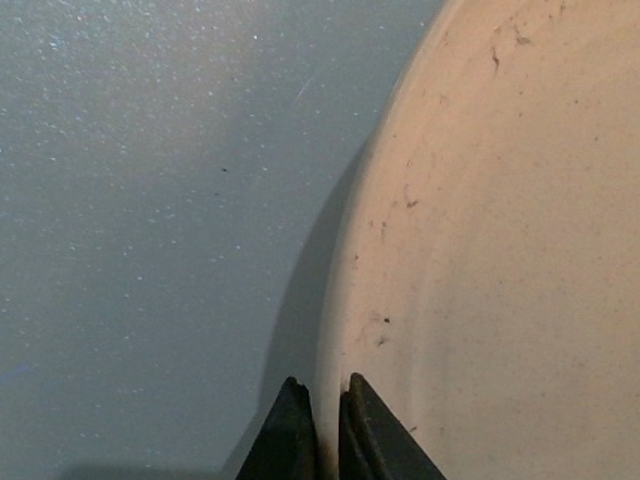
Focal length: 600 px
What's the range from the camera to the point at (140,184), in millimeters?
116 millimeters
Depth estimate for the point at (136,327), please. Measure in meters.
0.115 meters
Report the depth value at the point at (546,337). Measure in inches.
4.9 inches
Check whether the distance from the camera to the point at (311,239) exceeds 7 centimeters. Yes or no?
Yes
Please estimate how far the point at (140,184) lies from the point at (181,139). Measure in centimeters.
1.2 centimeters
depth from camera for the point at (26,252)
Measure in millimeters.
109 millimeters
